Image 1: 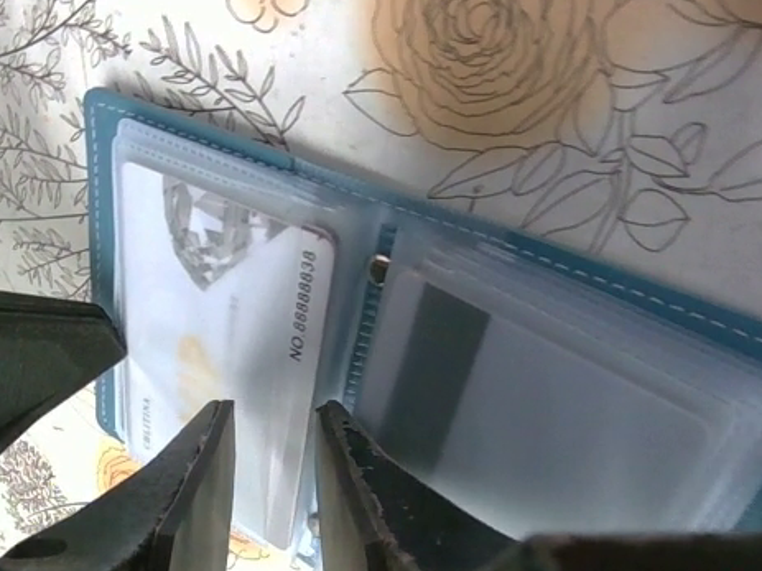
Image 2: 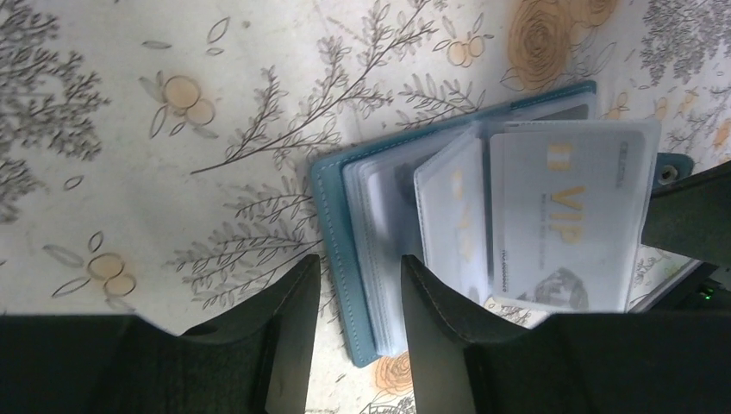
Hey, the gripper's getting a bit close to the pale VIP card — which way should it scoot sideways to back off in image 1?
right
